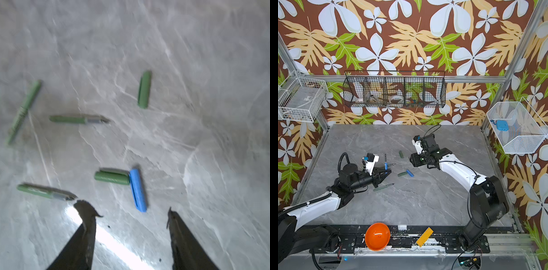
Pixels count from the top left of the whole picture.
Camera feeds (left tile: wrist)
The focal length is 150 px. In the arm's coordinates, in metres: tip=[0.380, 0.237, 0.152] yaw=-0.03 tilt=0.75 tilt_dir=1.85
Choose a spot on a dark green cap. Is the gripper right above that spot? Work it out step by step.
Dark green cap: pixel (112, 178)
Going straight down, the gripper lands at: (154, 194)
Gap right in the picture ≈ -0.063 m
Gap up in the picture ≈ 0.022 m
Picture right, in the arm's axes = (cos(yaw), sin(yaw)) = (cos(-0.03), sin(-0.03)) = (1.000, -0.030)
Picture up, in the arm's axes = (-sin(yaw), cos(yaw)) = (0.030, 1.000)
Move = gap right * picture right + gap up * picture up = -0.063 * (1.000, -0.030) + 0.022 * (0.030, 1.000) = (-0.062, 0.024) m
Target = tip + move = (0.380, 0.237) + (-0.062, 0.024) = (0.318, 0.261) m
Length of the move = sqrt((-0.062)^2 + 0.024^2) = 0.066 m
Lined up (within 0.02 m)? 0.066 >= 0.02, so no
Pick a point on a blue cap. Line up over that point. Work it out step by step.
Blue cap: pixel (138, 187)
Going straight down, the gripper lands at: (154, 194)
Gap right in the picture ≈ -0.021 m
Gap up in the picture ≈ 0.010 m
Picture right, in the arm's axes = (cos(yaw), sin(yaw)) = (cos(-0.03), sin(-0.03)) = (1.000, -0.030)
Picture up, in the arm's axes = (-sin(yaw), cos(yaw)) = (0.030, 1.000)
Move = gap right * picture right + gap up * picture up = -0.021 * (1.000, -0.030) + 0.010 * (0.030, 1.000) = (-0.021, 0.011) m
Target = tip + move = (0.380, 0.237) + (-0.021, 0.011) = (0.359, 0.248) m
Length of the move = sqrt((-0.021)^2 + 0.011^2) = 0.024 m
Lined up to begin with (within 0.02 m)? 0.024 >= 0.02, so no
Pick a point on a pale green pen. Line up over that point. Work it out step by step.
Pale green pen: pixel (24, 109)
Going straight down, the gripper lands at: (154, 194)
Gap right in the picture ≈ -0.262 m
Gap up in the picture ≈ 0.149 m
Picture right, in the arm's axes = (cos(yaw), sin(yaw)) = (cos(-0.03), sin(-0.03)) = (1.000, -0.030)
Picture up, in the arm's axes = (-sin(yaw), cos(yaw)) = (0.030, 1.000)
Move = gap right * picture right + gap up * picture up = -0.262 * (1.000, -0.030) + 0.149 * (0.030, 1.000) = (-0.258, 0.157) m
Target = tip + move = (0.380, 0.237) + (-0.258, 0.157) = (0.122, 0.394) m
Length of the move = sqrt((-0.258)^2 + 0.157^2) = 0.302 m
Lined up to begin with (within 0.02 m)? 0.302 >= 0.02, so no
